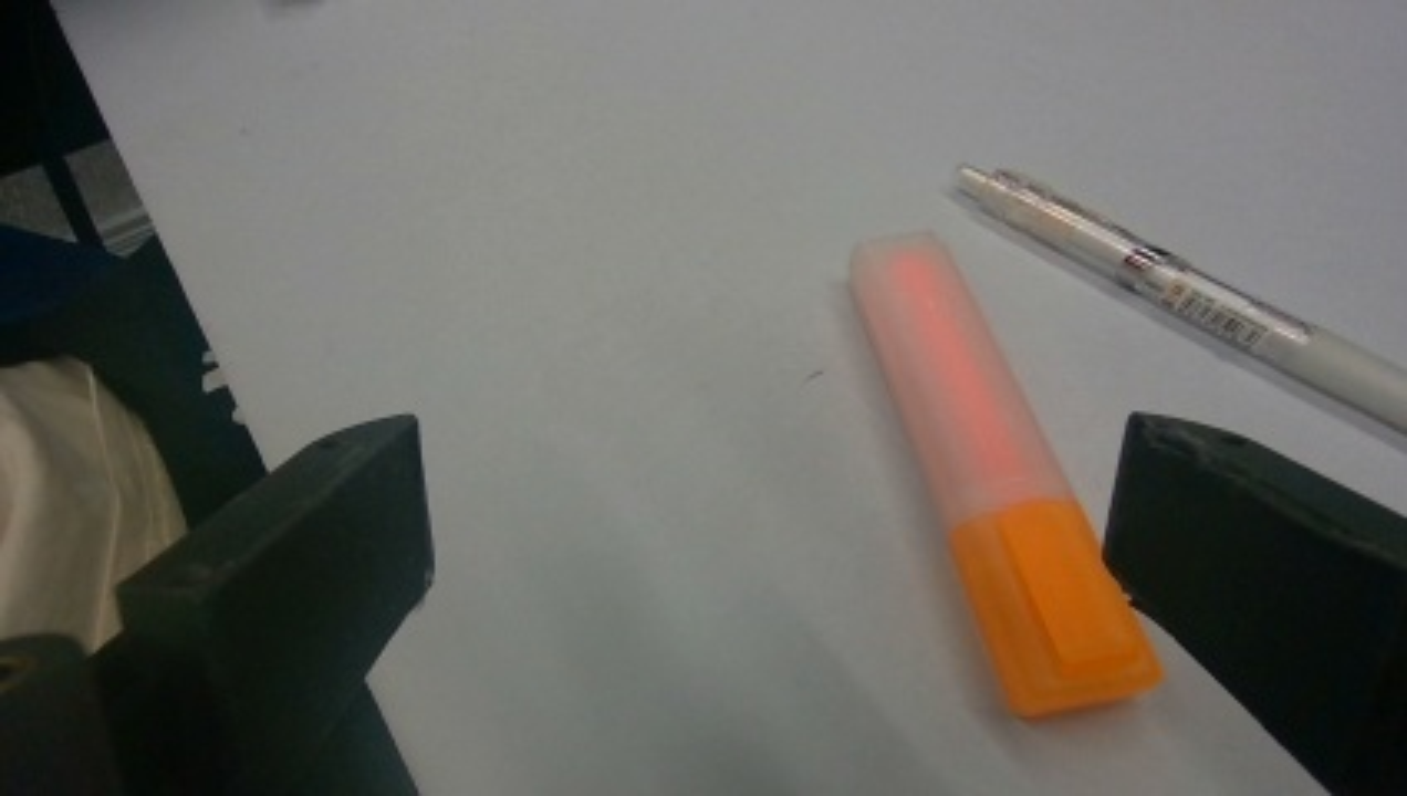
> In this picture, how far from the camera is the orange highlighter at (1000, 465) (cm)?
15.0 centimetres
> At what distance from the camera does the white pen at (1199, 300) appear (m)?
0.180 metres
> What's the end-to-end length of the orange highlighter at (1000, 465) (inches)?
4.5 inches
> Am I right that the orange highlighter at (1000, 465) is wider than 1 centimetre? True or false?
True
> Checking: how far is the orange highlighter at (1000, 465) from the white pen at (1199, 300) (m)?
0.080 metres
